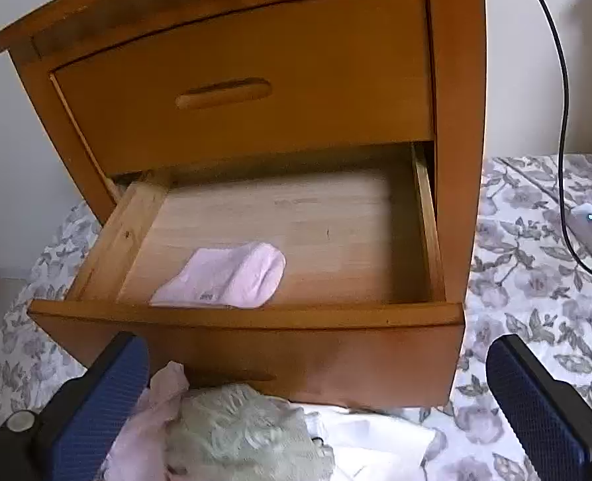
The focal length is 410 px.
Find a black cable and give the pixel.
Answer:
(565, 93)

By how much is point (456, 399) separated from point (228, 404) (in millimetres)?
288

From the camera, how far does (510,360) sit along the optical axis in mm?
95

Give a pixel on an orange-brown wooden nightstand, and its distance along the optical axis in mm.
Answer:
[459, 67], 298 mm

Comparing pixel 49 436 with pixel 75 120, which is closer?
pixel 49 436

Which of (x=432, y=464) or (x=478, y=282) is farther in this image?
(x=478, y=282)

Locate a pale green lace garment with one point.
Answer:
[251,461]

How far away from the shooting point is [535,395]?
8.1cm

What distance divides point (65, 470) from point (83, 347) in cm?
33.3

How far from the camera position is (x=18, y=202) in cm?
112.4

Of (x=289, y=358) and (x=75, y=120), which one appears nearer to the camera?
(x=289, y=358)

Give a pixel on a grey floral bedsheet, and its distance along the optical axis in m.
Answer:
(539, 319), 0.481 m

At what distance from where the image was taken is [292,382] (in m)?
0.32

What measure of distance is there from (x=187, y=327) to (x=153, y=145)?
225 mm

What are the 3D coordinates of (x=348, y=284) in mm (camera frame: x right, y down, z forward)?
(52, 44, 399)

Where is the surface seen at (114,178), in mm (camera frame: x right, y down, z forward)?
(-231, -75, 478)

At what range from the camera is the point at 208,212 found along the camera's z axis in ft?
1.72

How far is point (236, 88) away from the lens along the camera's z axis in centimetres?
36.0

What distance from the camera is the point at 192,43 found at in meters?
0.32

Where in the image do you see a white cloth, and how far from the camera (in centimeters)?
(373, 451), 37.1 centimeters

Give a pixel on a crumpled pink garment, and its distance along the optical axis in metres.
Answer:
(148, 478), 0.258 metres

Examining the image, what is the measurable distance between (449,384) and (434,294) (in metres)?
0.08

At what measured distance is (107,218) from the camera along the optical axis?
499 mm
